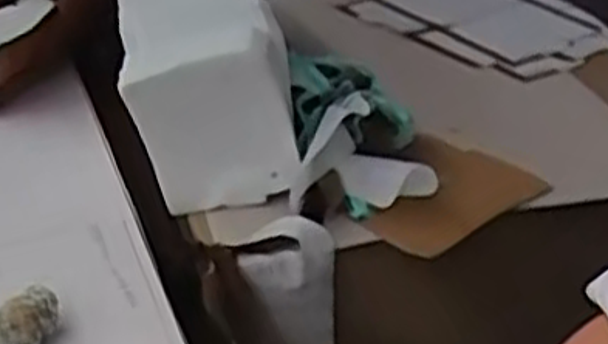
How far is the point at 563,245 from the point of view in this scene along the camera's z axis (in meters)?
0.757

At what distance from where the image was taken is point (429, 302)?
730 millimetres

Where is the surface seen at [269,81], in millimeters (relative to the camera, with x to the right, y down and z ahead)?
(-25, -67, 743)

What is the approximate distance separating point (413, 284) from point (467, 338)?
0.254 ft

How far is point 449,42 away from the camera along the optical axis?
1036mm

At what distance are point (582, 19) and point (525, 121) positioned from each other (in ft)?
0.603

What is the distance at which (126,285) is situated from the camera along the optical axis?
2.122ft

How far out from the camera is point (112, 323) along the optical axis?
24.37 inches

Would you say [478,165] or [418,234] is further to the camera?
[478,165]

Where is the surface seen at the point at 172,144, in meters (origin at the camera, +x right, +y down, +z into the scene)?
(-0.096, -0.020, 0.731)

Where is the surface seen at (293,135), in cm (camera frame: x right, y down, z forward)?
(-0.9, -2.9, 79.1)

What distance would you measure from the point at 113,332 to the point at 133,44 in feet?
0.760

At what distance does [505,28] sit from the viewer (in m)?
1.041

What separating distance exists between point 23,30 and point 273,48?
18.81 inches

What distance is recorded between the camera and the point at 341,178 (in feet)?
2.425

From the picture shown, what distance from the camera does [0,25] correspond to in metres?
1.125

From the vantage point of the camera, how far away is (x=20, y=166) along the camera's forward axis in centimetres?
85.0

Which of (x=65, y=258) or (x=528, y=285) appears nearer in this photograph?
(x=65, y=258)

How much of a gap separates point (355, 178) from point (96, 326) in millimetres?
209

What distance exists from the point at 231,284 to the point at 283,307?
42 millimetres

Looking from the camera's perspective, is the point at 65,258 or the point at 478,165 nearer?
the point at 65,258
